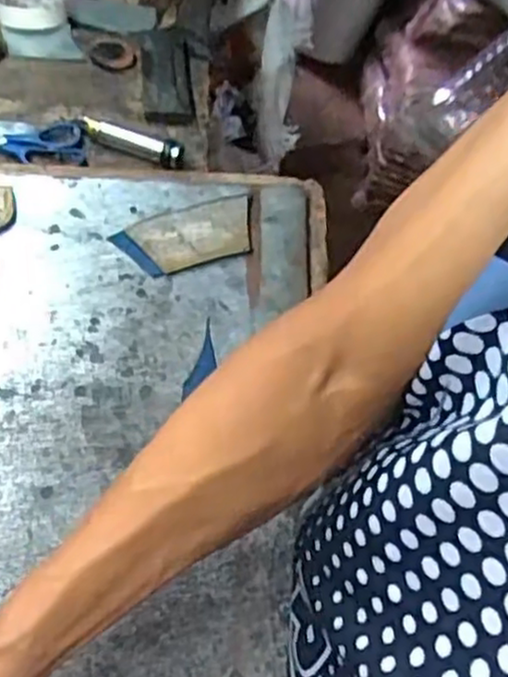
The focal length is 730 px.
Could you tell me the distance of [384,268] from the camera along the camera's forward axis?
1.091ft

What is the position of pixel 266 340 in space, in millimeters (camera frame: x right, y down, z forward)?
(6, 1, 374)

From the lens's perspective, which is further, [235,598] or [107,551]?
[235,598]

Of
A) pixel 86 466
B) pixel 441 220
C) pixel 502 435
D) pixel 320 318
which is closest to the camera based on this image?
pixel 502 435

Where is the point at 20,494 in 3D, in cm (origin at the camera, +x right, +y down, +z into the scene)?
(-17.0, 11.4, 52.2)

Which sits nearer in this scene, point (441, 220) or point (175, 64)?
point (441, 220)

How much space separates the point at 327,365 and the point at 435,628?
0.126m

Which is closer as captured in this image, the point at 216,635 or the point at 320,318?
the point at 320,318

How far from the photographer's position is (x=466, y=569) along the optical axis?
0.310 metres

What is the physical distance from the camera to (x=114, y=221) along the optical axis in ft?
2.216

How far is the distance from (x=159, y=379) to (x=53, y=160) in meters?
0.284

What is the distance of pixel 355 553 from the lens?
36.9 cm

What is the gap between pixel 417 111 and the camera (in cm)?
180.7

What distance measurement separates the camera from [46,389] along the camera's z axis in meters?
0.571

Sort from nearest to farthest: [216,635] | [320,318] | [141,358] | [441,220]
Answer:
[441,220]
[320,318]
[216,635]
[141,358]

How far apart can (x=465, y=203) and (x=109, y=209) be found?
44.0cm

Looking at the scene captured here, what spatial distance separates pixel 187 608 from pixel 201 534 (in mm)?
138

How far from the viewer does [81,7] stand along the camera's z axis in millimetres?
907

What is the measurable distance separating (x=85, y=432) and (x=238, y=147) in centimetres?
78.7

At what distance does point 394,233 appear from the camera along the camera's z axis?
34.0cm

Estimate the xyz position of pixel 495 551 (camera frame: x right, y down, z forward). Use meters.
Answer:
(0.093, 0.083, 0.296)

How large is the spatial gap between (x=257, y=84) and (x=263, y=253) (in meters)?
0.571

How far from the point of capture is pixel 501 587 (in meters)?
0.297
